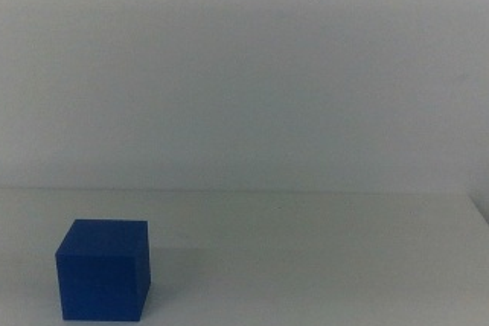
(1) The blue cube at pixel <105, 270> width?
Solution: Something like 6.2 centimetres.
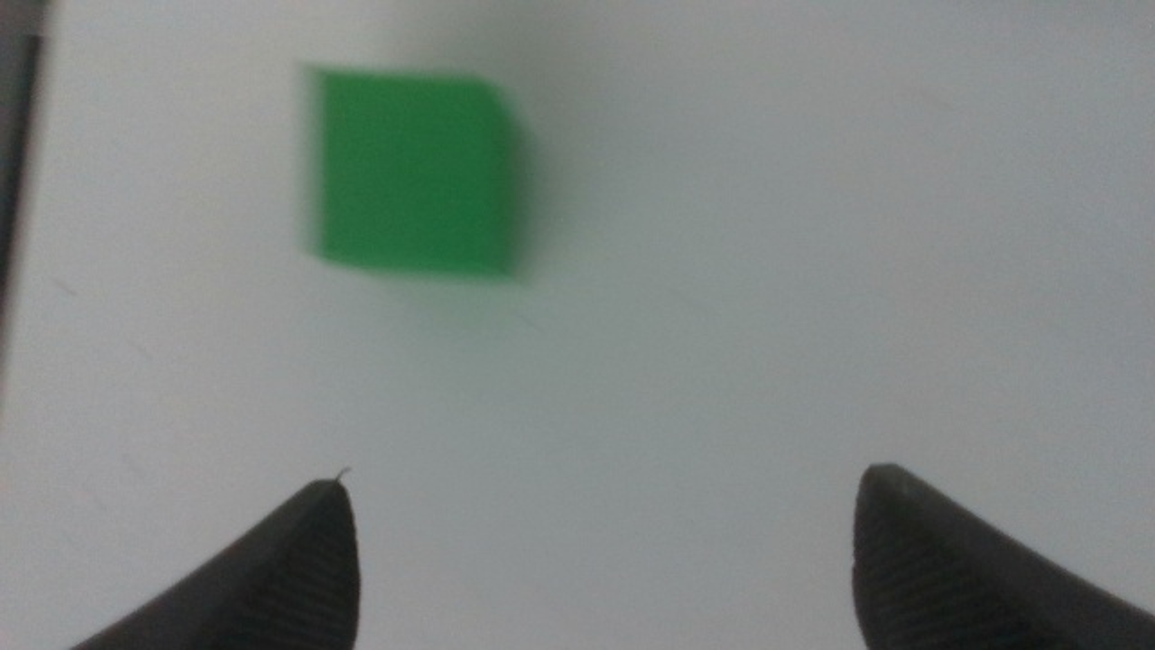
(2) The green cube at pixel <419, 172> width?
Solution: Something like 4.9 centimetres.
